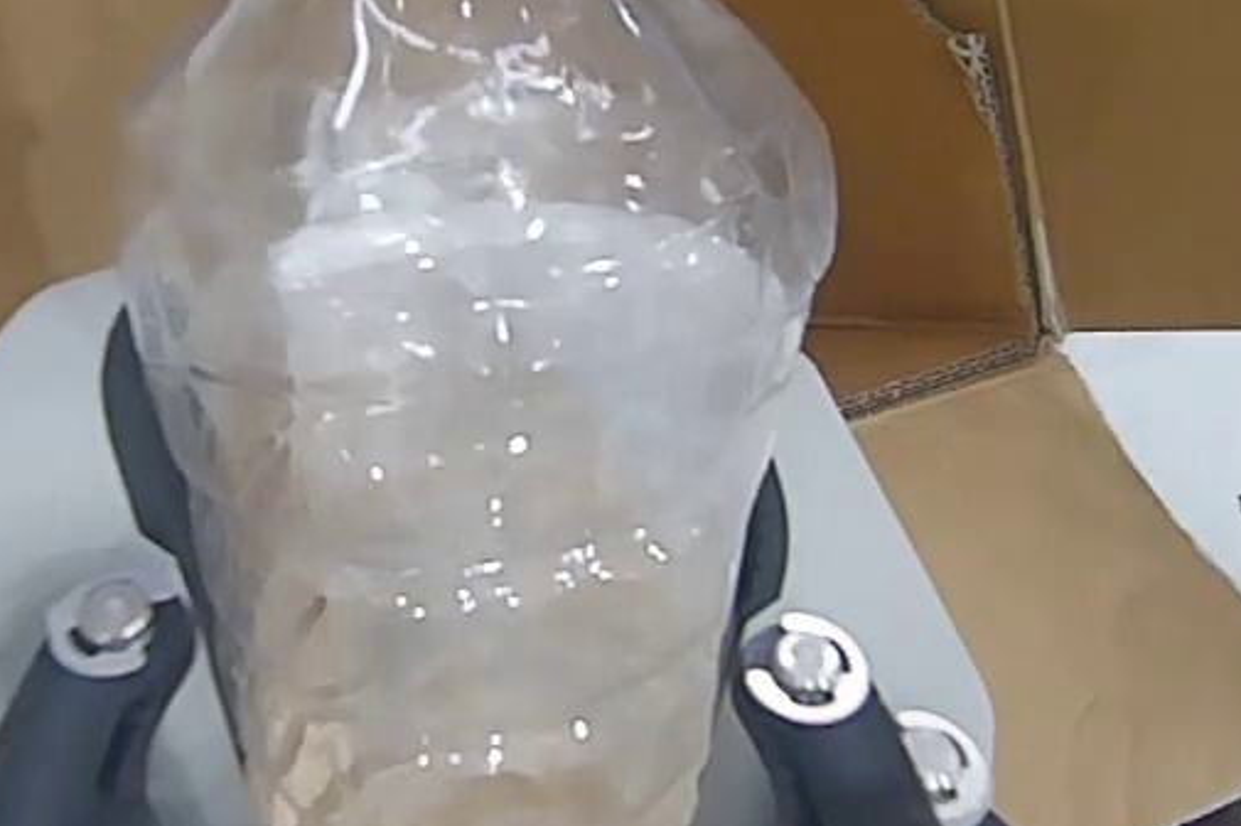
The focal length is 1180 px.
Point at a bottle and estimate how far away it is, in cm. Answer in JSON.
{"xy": [473, 234], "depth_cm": 9.0}
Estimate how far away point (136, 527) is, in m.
0.102
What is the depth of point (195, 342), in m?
0.098
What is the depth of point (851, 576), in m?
0.106
